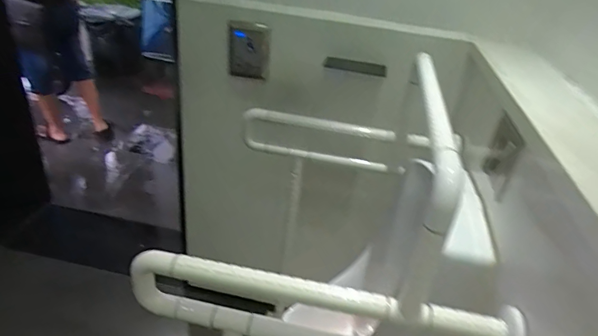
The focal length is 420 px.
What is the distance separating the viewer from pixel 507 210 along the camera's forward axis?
73.8 centimetres

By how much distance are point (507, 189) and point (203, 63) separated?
1144 mm

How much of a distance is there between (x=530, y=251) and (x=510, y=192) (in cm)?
10.8

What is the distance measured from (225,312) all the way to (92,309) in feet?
4.48

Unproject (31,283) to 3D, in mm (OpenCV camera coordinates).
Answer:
(-1162, 502, 1814)

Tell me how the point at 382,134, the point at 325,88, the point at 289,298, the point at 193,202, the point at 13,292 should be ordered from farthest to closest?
the point at 13,292
the point at 193,202
the point at 325,88
the point at 382,134
the point at 289,298

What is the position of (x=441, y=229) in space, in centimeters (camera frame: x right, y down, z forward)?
(18.1, 7.7, 52.9)

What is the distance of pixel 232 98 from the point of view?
1.33m

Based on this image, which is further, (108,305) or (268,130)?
(108,305)

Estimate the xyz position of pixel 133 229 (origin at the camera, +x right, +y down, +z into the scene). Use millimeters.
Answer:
(-892, 330, 2251)

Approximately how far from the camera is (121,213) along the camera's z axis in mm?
2462

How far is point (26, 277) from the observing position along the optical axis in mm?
1837

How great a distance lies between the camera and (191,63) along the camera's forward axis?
1.57 meters

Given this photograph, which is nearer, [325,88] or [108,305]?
[325,88]

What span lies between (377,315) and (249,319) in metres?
0.21

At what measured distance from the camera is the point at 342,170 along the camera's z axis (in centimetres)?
126.0

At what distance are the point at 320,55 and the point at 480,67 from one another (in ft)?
1.47

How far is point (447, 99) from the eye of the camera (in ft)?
3.84

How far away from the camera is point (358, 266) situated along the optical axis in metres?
1.16

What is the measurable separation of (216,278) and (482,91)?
33.80 inches

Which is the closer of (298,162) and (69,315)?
(298,162)

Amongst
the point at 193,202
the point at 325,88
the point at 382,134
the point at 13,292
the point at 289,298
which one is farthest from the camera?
the point at 13,292

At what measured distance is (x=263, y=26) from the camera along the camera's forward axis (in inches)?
45.84
